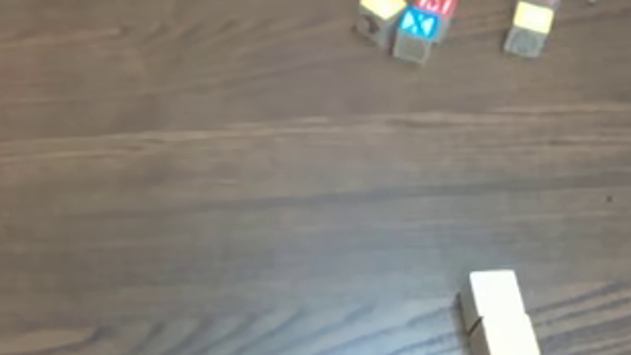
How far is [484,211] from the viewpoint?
19.49 inches

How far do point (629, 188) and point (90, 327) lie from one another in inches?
15.99

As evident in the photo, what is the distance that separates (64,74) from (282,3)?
0.202m

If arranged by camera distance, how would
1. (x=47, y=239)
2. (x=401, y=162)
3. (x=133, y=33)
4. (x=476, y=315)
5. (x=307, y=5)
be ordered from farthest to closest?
(x=307, y=5), (x=133, y=33), (x=401, y=162), (x=47, y=239), (x=476, y=315)

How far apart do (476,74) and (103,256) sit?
1.112 ft

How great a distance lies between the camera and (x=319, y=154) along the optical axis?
0.513 metres

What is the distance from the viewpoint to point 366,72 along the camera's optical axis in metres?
0.565

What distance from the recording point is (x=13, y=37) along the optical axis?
0.559 meters

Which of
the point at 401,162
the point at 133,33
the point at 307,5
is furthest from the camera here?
the point at 307,5

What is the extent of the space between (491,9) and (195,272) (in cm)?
37.0

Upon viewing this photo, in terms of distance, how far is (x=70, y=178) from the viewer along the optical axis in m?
0.482

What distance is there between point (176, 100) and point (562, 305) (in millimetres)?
325

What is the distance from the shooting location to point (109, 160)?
493 mm

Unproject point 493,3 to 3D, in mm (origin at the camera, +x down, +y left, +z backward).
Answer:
(-159, -161, -629)

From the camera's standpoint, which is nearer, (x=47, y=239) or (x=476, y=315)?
(x=476, y=315)

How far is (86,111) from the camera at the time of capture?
1.702 feet

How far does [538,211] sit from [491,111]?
97 mm

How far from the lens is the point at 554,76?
0.580m

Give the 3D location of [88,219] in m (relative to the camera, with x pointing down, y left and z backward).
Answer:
(0.030, 0.162, -0.463)

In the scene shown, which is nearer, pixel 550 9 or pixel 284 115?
pixel 284 115

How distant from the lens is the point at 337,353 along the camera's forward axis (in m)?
0.422

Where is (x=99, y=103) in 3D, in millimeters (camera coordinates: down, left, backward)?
(-59, 173, -525)

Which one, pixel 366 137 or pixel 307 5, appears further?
pixel 307 5
